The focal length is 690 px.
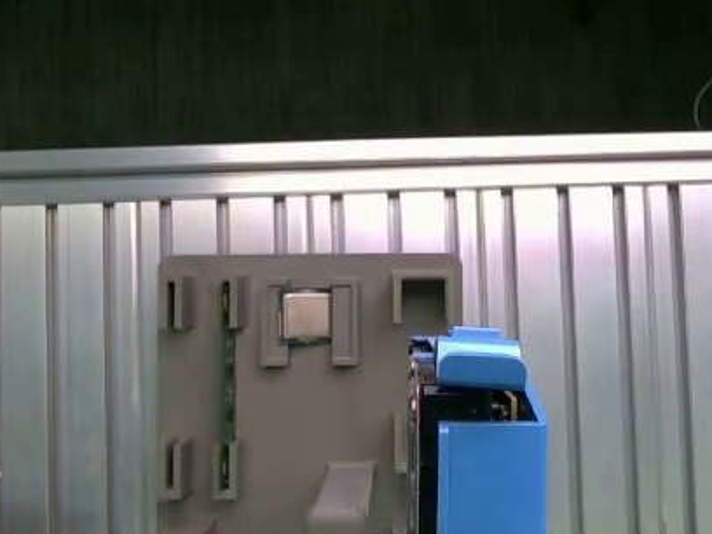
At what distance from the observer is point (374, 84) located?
1.288 m

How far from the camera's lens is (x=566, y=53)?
4.200 feet

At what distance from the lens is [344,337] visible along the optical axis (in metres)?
0.462

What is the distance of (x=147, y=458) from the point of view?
0.481 m

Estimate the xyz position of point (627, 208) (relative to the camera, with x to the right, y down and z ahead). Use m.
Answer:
(0.191, -0.041, 0.471)

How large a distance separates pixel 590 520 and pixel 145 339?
33.0 centimetres

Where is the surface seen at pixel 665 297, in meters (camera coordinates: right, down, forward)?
(0.217, 0.021, 0.466)

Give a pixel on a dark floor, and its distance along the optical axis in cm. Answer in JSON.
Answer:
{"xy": [213, 41], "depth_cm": 130.6}

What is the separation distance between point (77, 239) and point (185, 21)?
3.070 feet

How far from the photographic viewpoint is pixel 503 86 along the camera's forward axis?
1.279 meters

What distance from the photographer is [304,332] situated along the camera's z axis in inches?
18.22

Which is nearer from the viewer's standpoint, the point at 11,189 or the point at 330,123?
the point at 11,189

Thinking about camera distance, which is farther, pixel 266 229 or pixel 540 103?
pixel 540 103

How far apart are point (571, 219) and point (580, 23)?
0.958 metres

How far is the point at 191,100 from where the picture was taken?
1.303 metres

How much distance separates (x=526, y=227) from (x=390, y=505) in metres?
0.211

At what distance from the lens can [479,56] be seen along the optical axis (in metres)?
1.284

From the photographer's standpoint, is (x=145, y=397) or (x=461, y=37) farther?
(x=461, y=37)
